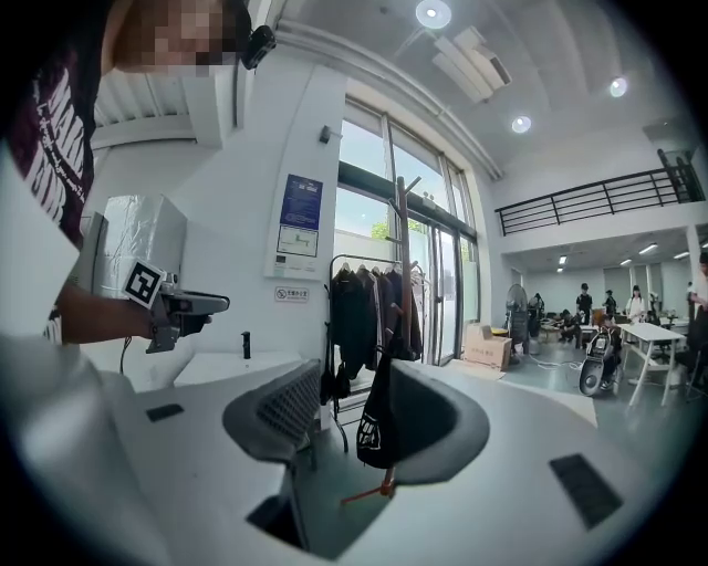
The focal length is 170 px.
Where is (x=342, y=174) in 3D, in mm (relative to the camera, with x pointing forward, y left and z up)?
(1660, 136, 1187)

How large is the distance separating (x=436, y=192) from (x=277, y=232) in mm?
3003

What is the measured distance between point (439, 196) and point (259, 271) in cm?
330.9

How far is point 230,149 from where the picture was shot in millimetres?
942

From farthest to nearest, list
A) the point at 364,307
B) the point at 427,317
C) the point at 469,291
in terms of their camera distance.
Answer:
the point at 469,291
the point at 427,317
the point at 364,307

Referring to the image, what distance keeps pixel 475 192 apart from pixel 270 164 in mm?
4253

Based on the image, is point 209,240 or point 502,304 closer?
point 209,240

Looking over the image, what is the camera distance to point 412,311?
49.56 inches

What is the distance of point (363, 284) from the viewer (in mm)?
1187

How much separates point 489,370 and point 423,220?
2615 millimetres

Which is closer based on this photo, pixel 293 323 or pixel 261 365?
pixel 261 365

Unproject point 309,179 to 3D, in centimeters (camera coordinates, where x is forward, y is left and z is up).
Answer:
(123.5, 37.7, 84.4)

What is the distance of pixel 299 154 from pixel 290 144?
135 mm

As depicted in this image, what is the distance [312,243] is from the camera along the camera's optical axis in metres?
1.23

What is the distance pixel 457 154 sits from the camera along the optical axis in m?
2.89

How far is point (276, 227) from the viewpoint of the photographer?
3.634 ft

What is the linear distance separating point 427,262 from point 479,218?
2.22 m

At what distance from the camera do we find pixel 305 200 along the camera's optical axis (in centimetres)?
121.6

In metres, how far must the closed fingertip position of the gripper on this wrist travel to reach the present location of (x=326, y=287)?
1.18

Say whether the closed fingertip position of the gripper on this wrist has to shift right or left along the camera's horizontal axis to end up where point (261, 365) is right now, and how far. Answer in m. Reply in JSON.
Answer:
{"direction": "left", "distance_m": 0.553}

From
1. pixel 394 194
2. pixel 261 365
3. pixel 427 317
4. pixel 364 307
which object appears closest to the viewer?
pixel 261 365

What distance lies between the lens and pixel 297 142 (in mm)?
1190

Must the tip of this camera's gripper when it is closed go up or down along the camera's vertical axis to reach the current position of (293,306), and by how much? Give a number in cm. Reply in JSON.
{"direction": "down", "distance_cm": 13.4}

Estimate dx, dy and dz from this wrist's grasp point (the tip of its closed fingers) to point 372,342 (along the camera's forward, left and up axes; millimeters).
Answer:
(1013, -130, -374)

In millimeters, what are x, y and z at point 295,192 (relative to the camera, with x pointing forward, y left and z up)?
(1181, 460, 693)

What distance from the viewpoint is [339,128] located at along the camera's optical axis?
4.572ft

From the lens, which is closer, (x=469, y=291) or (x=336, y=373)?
(x=336, y=373)
